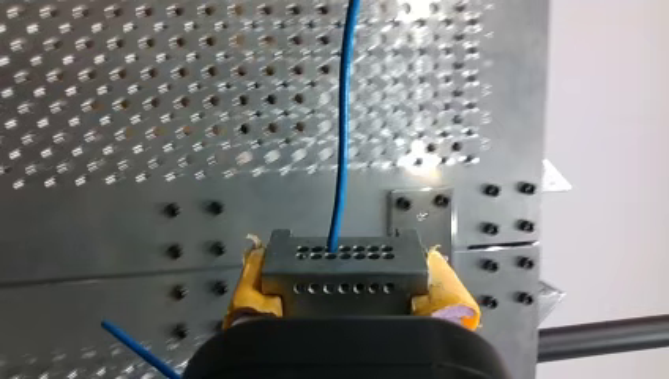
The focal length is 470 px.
Need the farther of point (100, 147) and point (581, 82) from the camera.
Answer: point (581, 82)
Camera distance of point (355, 179) in centimetres?
Answer: 35.6
Report the depth value at point (496, 130). [centimetres]
Answer: 36.5
Give me the range from the camera to point (43, 338). [centimetres]
Answer: 34.0
Is point (179, 185) less than 60 centimetres away from where the picture was taken? Write 1 for yes and 0 for no.
Answer: 1
Give an estimate of the distance between point (355, 179) and point (496, 130). [centimetres]
Answer: 11.5
